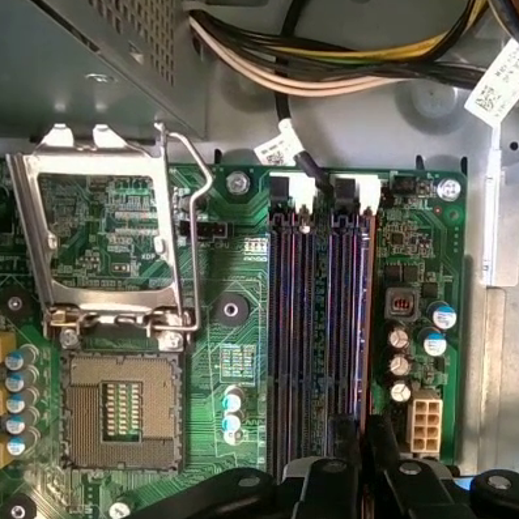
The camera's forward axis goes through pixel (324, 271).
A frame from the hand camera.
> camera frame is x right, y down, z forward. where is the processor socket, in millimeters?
[-73, 49, 181]
